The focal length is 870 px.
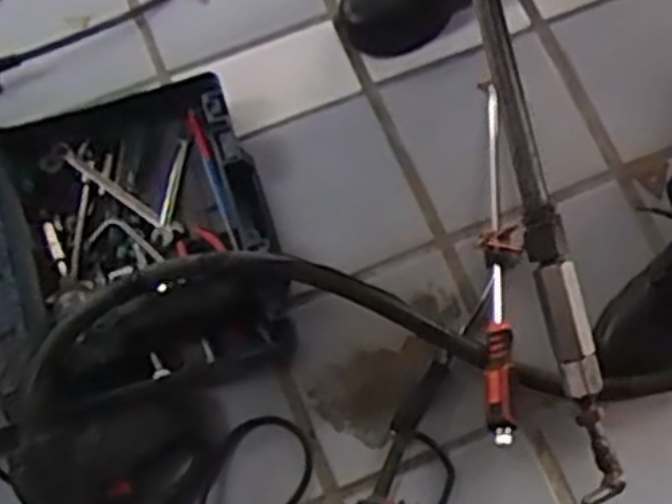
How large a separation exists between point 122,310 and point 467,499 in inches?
15.43

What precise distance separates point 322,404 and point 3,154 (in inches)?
17.45

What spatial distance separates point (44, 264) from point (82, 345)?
0.15 meters

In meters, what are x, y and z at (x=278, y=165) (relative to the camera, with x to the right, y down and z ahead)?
(-0.062, -0.094, 1.037)

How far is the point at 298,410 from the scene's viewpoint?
2.977ft

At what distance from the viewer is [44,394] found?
33.76 inches

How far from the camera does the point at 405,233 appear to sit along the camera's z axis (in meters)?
0.99

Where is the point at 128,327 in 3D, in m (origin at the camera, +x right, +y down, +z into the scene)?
(-0.204, 0.080, 0.899)

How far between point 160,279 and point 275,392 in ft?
0.53

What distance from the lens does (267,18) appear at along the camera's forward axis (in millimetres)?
1126

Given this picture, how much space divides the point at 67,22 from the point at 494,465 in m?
0.75

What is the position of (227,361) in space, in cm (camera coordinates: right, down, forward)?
(-10.9, 11.5, 90.4)

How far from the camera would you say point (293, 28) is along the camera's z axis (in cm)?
110.7

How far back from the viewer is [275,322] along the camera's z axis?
90.9cm

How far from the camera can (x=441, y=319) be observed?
93.2cm

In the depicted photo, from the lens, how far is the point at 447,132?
3.384 feet

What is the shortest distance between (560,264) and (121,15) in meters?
0.81

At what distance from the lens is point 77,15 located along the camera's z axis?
45.75 inches
